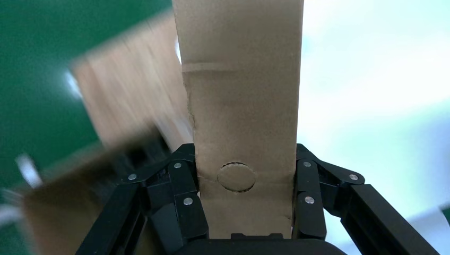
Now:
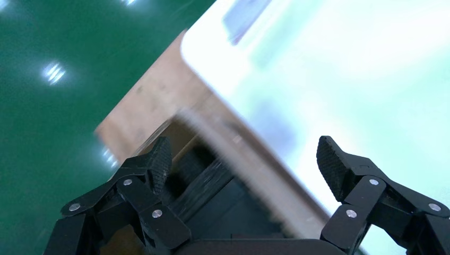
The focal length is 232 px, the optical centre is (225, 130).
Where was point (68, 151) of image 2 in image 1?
[55, 98]
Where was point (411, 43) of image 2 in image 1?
[342, 117]
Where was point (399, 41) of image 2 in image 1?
[335, 113]
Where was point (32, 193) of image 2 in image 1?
[10, 122]
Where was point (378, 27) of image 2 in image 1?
[326, 98]
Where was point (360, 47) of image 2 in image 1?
[308, 106]
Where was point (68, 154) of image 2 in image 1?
[54, 101]
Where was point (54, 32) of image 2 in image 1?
out of view
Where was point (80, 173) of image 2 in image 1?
[60, 121]
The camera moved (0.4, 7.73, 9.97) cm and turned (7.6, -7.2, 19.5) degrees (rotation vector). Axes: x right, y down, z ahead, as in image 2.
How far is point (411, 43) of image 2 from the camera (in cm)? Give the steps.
Match in image 1: (342, 117)
Lens distortion: small
With the camera's turn undone = (342, 117) rotated by (-7.6, 7.2, -19.5) degrees = (372, 102)
Shift in y = 102 − 43 = 59 px
Pixels from centre = 102 − 130 = -28 px
Depth = (focal length × move down − pixels from centre × move ahead) / shift = (232 × 7.73 − (-28) × 9.97) / 59 = (1793.36 − (-279.16)) / 59 = 2072.52 / 59 = 35.1 cm
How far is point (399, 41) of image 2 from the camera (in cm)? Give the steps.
Match in image 1: (335, 113)
Lens distortion: small
With the camera's turn undone = (335, 113) rotated by (-7.6, 7.2, -19.5) degrees = (363, 100)
Shift in y = 100 − 41 = 59 px
Pixels from centre = 100 − 130 = -30 px
Depth = (focal length × move down − pixels from centre × move ahead) / shift = (232 × 7.73 − (-30) × 9.97) / 59 = (1793.36 − (-299.1)) / 59 = 2092.46 / 59 = 35.5 cm
